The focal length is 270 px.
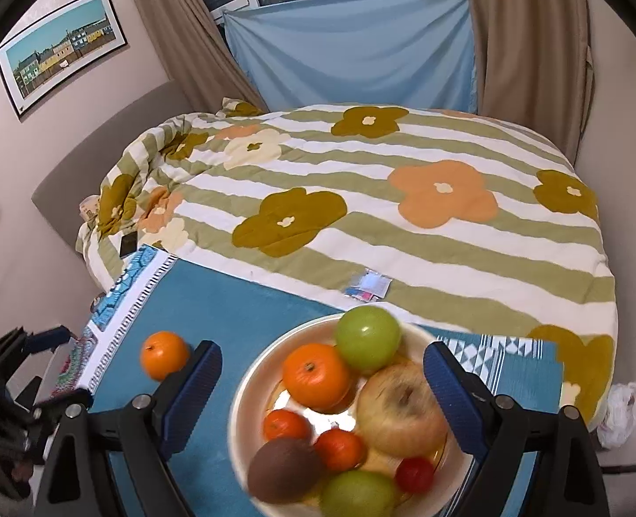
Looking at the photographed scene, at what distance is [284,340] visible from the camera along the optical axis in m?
0.230

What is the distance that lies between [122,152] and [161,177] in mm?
429

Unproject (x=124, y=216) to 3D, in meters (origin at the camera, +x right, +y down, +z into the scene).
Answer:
(-0.786, -0.181, 0.884)

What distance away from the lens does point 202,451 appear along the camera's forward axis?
0.203 meters

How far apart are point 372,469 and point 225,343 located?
0.662ft

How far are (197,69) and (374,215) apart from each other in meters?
1.532

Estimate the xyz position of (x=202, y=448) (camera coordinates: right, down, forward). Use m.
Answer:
(-0.119, 0.190, 0.205)

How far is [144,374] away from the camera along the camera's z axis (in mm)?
273

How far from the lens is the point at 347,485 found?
0.438ft

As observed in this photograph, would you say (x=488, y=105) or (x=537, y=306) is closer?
(x=537, y=306)

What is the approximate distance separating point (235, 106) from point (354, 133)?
38.01 inches

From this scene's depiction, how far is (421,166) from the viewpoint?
68.1 centimetres

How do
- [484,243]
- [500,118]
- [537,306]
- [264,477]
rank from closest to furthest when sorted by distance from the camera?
1. [264,477]
2. [537,306]
3. [484,243]
4. [500,118]

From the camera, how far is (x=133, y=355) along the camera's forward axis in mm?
295

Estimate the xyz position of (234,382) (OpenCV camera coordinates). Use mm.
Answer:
(-86, 126, 249)

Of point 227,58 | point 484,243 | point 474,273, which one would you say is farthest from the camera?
point 227,58

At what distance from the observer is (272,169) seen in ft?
2.814

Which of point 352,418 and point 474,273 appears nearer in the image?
point 352,418

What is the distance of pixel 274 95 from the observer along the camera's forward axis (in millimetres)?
1393

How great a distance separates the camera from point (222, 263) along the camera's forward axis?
24.94 inches

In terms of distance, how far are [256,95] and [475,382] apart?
5.668 feet

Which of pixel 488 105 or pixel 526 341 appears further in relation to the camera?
pixel 488 105

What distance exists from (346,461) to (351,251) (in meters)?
0.442
